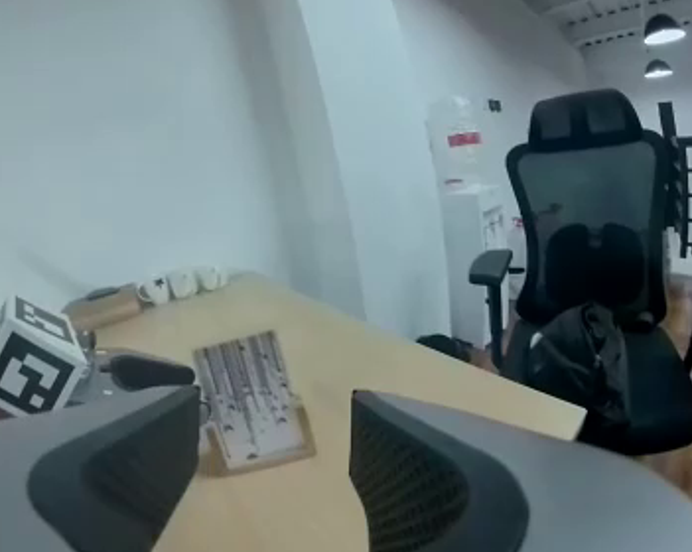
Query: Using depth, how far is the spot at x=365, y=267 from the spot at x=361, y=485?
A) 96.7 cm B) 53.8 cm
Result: A
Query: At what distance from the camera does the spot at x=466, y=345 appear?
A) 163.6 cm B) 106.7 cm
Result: A
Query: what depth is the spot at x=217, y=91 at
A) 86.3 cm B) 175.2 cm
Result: A
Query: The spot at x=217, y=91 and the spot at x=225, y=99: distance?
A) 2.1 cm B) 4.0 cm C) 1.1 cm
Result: B
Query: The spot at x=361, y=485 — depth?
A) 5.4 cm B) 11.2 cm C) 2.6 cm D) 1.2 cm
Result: B
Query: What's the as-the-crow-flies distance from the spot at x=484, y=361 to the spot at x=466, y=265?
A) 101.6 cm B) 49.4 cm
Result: B
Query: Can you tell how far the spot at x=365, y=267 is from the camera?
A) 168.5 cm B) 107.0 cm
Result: B
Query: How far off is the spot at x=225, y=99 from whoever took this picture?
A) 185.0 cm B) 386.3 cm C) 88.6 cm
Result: C
